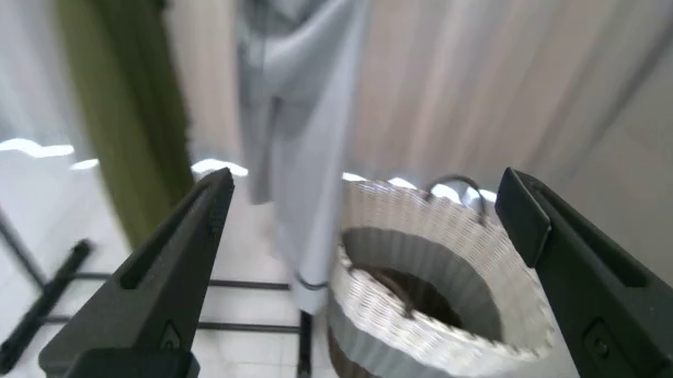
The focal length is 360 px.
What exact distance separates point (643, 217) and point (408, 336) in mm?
983

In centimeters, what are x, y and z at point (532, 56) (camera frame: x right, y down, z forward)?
(70.6, -47.9, 124.9)

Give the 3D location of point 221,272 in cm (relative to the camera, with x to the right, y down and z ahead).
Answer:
(-36.5, 26.5, 112.8)

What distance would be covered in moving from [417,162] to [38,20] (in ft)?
4.79

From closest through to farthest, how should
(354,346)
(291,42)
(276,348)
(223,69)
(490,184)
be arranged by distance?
(291,42) < (354,346) < (276,348) < (223,69) < (490,184)

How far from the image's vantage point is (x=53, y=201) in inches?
49.12

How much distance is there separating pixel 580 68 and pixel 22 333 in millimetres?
1935

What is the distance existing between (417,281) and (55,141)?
156.4 cm

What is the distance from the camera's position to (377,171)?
157.6cm

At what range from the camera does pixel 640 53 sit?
1.22m

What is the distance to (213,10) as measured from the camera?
3.791ft

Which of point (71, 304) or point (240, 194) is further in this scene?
point (240, 194)

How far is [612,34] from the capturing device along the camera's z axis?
1219 millimetres

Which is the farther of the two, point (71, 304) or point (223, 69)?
point (223, 69)

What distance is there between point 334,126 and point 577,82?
1309 mm

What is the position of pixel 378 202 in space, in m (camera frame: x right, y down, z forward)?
(0.108, 0.033, 0.902)

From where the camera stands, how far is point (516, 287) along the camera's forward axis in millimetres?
735

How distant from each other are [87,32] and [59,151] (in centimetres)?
136.6

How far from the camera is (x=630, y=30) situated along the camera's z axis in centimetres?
120.1

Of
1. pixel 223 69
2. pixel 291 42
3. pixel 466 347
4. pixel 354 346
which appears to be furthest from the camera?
pixel 223 69

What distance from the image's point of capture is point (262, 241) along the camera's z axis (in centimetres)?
125.0

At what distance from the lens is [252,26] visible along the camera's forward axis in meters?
0.49

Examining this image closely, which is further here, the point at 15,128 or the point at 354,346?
the point at 15,128
